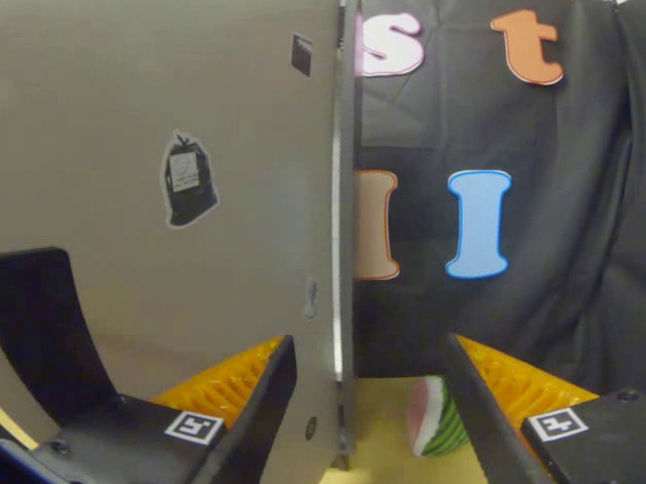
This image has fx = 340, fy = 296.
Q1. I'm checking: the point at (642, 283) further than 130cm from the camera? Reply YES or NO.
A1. NO

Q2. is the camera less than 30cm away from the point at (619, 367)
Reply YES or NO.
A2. NO

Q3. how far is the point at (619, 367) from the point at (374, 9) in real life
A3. 138.6cm

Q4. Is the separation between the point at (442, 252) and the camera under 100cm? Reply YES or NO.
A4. YES

